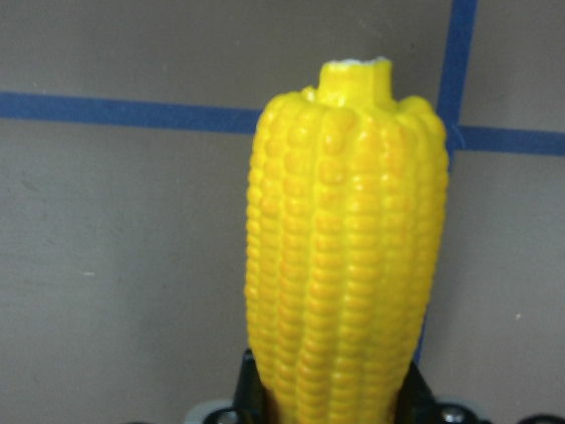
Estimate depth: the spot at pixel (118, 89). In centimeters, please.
19.0 centimeters
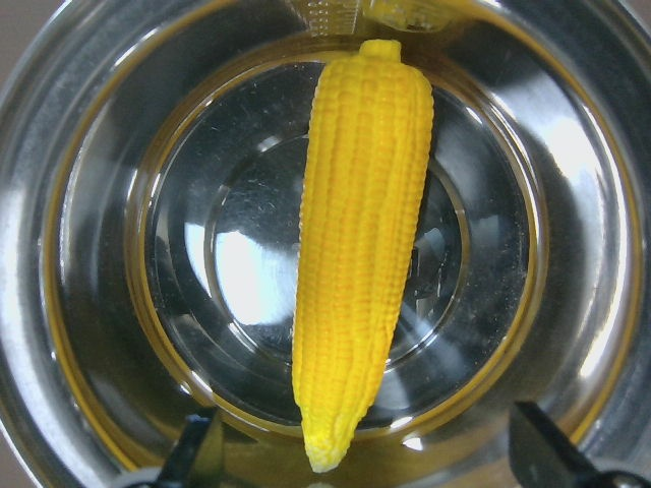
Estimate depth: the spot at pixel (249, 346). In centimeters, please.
25.2 centimeters
